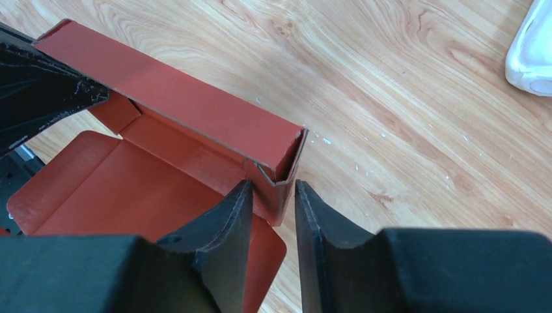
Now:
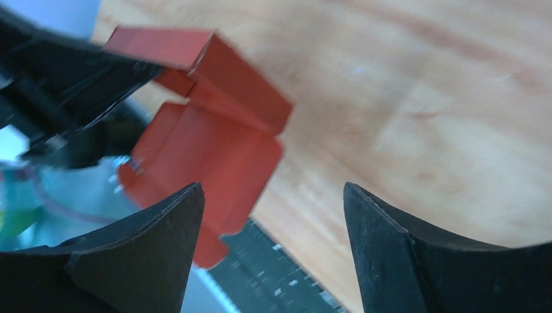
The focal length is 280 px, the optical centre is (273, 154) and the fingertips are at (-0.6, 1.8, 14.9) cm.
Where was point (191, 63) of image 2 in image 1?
[274, 166]
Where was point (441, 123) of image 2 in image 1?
[398, 208]
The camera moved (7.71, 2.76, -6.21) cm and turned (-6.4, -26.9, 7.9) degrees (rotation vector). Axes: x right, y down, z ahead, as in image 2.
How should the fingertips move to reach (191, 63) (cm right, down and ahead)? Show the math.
Match in image 1: (274, 166)
Lens distortion: small
With the camera's turn undone = (274, 166) rotated by (6.4, 26.9, -7.9) degrees = (416, 123)
Parallax in x = 416 − 191 = 225 px
Pixels from centre = 416 − 273 = 143 px
Depth = (focal length × move right − pixels from centre × move ahead) / parallax = (280 × 7.71 − 143 × (-6.21)) / 225 = (2158.8 − (-888.03)) / 225 = 3046.83 / 225 = 13.5 cm
Right of the camera = (x − centre x) × depth / focal length = (191 − 273) × 13.5 / 280 = -4.0 cm
Down from the camera = (y − centre y) × depth / focal length = (63 − 154) × 13.5 / 280 = -4.4 cm
From the fingertips = (right, down, depth) − fingertips = (-4.0, -4.4, 13.5) − (-0.6, 1.8, 14.9) = (-3.4, -6.2, -1.4) cm
Between the fingers? no
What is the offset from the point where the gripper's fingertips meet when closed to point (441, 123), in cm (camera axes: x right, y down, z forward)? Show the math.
Match in image 1: (398, 208)
Lens distortion: small
With the camera's turn undone = (398, 208) rotated by (6.4, 26.9, -7.9) degrees = (622, 155)
Parallax in x = 622 − 441 = 181 px
Pixels from centre = 622 − 273 = 349 px
Depth = (focal length × move right − pixels from centre × move ahead) / parallax = (280 × 7.71 − 349 × (-6.21)) / 181 = (2158.8 − (-2167.29)) / 181 = 4326.09 / 181 = 23.9 cm
Right of the camera ≈ 14.5 cm
Down from the camera ≈ -2.7 cm
From the fingertips = (right, down, depth) − fingertips = (14.5, -2.7, 23.9) − (-0.6, 1.8, 14.9) = (15.1, -4.5, 9.0) cm
Between the fingers? no
